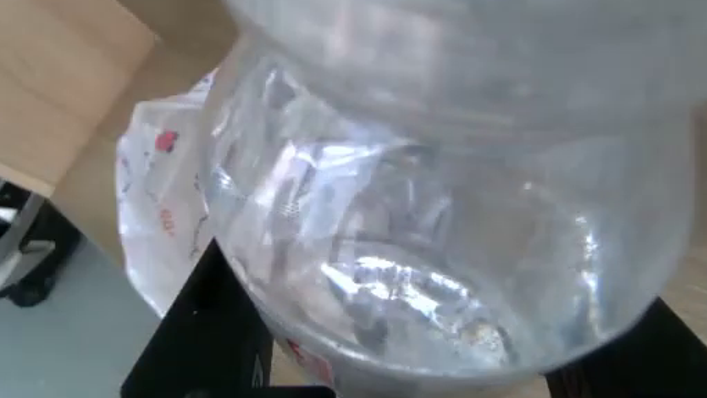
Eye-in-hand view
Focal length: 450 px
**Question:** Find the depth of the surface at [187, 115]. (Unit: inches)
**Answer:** 19.9 inches

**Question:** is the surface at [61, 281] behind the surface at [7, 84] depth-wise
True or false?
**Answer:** true

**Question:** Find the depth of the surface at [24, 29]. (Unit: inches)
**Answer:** 26.6 inches

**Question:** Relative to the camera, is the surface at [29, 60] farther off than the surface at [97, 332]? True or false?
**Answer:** false

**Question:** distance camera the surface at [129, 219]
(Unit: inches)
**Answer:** 18.3 inches

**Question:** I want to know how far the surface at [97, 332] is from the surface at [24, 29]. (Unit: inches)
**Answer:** 45.5 inches

